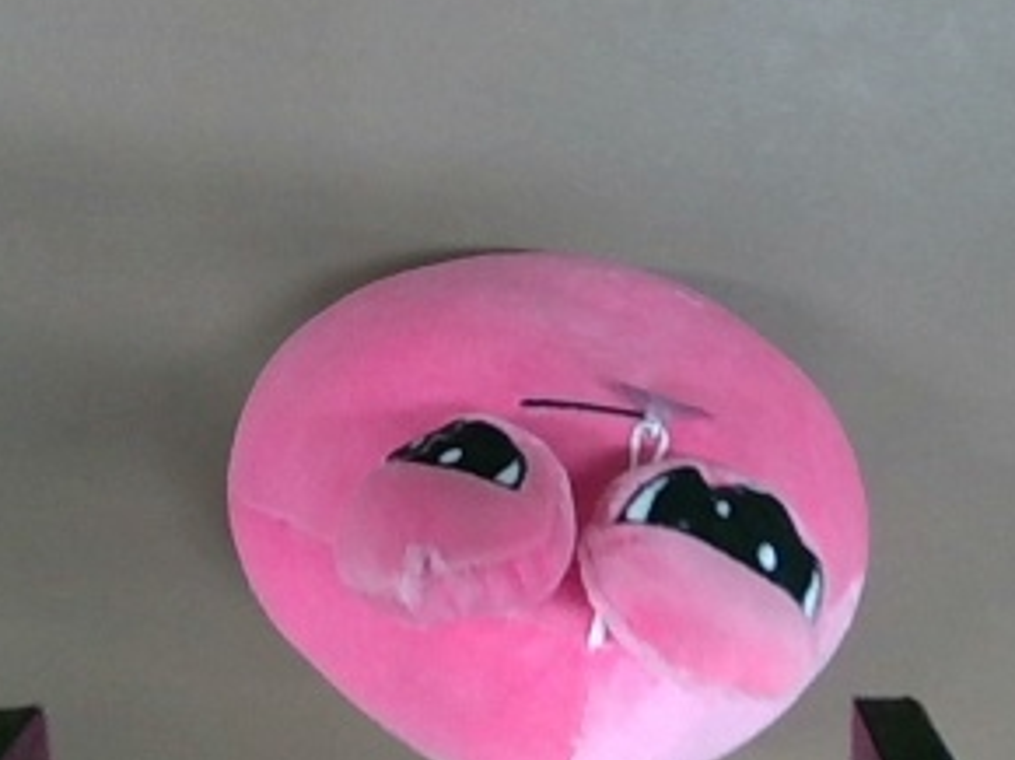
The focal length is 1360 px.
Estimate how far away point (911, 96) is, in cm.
44.7
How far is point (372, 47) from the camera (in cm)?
45.1
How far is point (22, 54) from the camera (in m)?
0.455
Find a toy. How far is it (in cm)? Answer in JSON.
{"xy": [554, 520], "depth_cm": 28.9}
